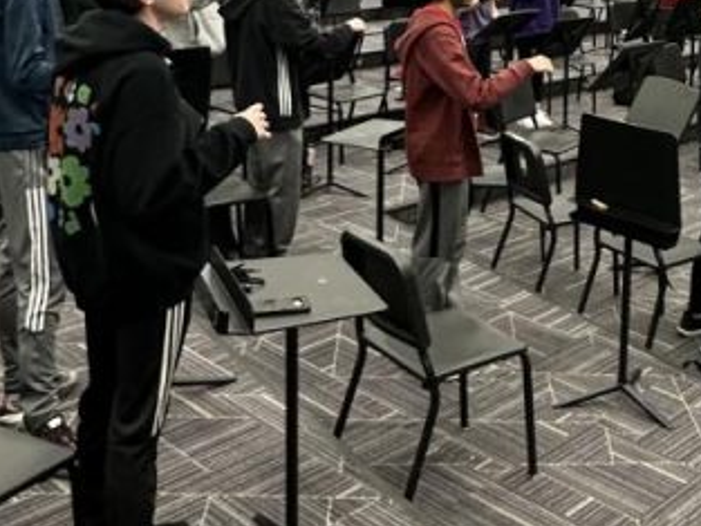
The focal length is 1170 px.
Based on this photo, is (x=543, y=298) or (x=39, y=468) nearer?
(x=39, y=468)

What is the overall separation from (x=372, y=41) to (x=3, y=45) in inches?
295

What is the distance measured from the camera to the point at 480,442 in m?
4.06

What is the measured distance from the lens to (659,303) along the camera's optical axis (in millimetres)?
4711

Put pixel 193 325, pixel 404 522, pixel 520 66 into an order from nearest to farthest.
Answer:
pixel 404 522
pixel 520 66
pixel 193 325

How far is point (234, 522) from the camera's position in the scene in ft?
11.3

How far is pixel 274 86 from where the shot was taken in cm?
536

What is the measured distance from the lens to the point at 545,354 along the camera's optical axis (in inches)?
187

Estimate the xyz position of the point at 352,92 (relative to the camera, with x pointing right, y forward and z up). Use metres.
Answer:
(0.02, 8.80, 1.26)

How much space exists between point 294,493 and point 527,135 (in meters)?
3.26

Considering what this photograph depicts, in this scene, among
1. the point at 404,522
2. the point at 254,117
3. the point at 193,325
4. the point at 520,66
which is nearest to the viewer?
the point at 254,117

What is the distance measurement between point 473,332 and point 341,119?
4.56 m

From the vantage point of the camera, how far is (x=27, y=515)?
11.6 ft

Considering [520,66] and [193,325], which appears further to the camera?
[193,325]

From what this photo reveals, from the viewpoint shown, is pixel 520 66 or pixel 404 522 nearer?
pixel 404 522

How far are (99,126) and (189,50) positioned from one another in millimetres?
2625

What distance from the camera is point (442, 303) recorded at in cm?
435

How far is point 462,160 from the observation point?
4.16 m

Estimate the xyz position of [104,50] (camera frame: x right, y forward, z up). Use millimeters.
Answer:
(-482, 2494, 433)

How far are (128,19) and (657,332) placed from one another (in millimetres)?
3199

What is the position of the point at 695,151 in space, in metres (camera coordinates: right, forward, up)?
(2.56, 8.50, 0.82)

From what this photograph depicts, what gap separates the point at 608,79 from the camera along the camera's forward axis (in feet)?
30.0

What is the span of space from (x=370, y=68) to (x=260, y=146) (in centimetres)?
519
